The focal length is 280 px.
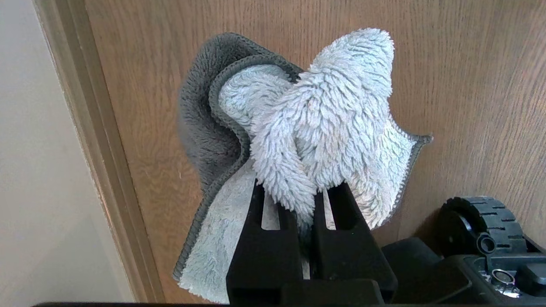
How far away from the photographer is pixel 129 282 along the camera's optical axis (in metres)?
0.518

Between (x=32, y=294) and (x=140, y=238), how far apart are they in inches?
8.34

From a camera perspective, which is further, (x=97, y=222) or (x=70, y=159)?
(x=97, y=222)

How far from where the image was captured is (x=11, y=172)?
0.965 feet

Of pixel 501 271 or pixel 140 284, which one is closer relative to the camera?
pixel 501 271

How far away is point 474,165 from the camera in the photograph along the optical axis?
50.8 cm

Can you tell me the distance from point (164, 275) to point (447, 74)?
0.656 m

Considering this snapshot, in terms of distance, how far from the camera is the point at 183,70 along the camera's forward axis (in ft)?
1.425

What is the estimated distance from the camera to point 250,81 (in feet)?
0.415

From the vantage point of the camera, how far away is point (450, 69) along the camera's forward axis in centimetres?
44.0

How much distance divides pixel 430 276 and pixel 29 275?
48.4 centimetres

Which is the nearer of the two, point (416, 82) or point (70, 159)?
point (70, 159)

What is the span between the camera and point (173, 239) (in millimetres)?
566

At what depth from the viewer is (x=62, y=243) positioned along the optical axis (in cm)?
36.6

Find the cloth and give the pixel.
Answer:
[323,118]

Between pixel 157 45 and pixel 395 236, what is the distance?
1.805ft

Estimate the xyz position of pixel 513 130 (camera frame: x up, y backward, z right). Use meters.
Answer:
(0.039, -0.481, 0.407)

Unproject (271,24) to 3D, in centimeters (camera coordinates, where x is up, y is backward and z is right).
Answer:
(18.6, -41.2, -0.3)
